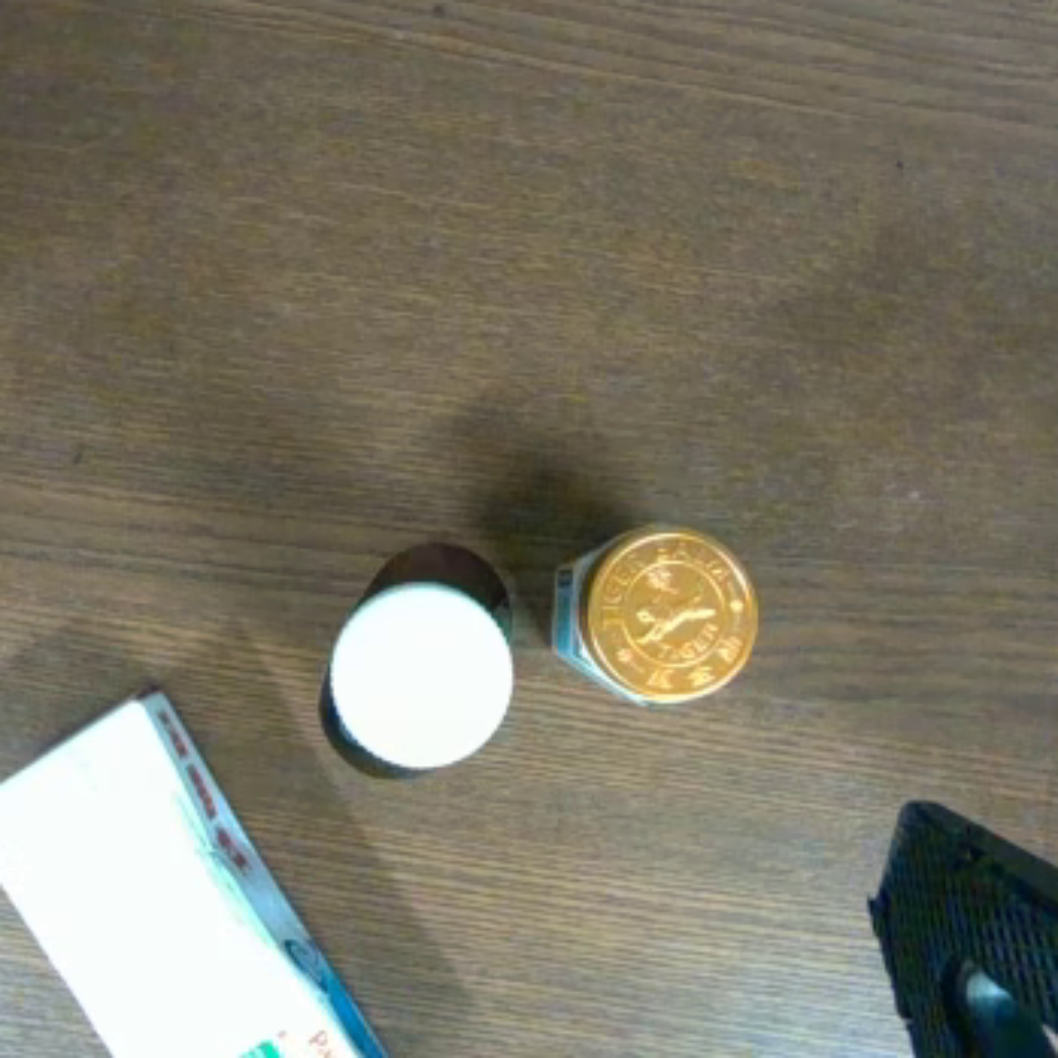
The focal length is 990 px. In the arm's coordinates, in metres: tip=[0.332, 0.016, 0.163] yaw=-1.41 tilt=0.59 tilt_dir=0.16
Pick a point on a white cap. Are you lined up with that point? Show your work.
White cap: pixel (422, 659)
Spot straight below the gripper: (409, 773)
Offset right in the picture ≈ 0.002 m
Offset up in the picture ≈ 0.019 m
Picture right, in the arm's axes = (cos(yaw), sin(yaw)) = (cos(-1.41), sin(-1.41)) = (0.160, -0.987)
Picture up, in the arm's axes = (-sin(yaw), cos(yaw)) = (0.987, 0.160)
Move = offset right · picture right + offset up · picture up = 0.002 · (0.160, -0.987) + 0.019 · (0.987, 0.160) = (0.019, 0.001) m
Target = tip + move = (0.332, 0.016) + (0.019, 0.001) = (0.351, 0.017) m
Distance to move = √(0.019² + 0.001²) = 0.019 m
Lined up (within 0.02 m)? 0.019 < 0.02, so yes
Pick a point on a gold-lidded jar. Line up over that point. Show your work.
Gold-lidded jar: pixel (659, 616)
Spot straight below the gripper: (409, 773)
Offset right in the picture ≈ 0.055 m
Offset up in the picture ≈ 0.029 m
Picture right, in the arm's axes = (cos(yaw), sin(yaw)) = (cos(-1.41), sin(-1.41)) = (0.160, -0.987)
Picture up, in the arm's axes = (-sin(yaw), cos(yaw)) = (0.987, 0.160)
Move = offset right · picture right + offset up · picture up = 0.055 · (0.160, -0.987) + 0.029 · (0.987, 0.160) = (0.037, -0.050) m
Target = tip + move = (0.332, 0.016) + (0.037, -0.050) = (0.369, -0.034) m
Distance to move = √(0.037² + (-0.050)²) = 0.062 m
Lined up before moving (within 0.02 m)? 0.062 ≥ 0.02, so no
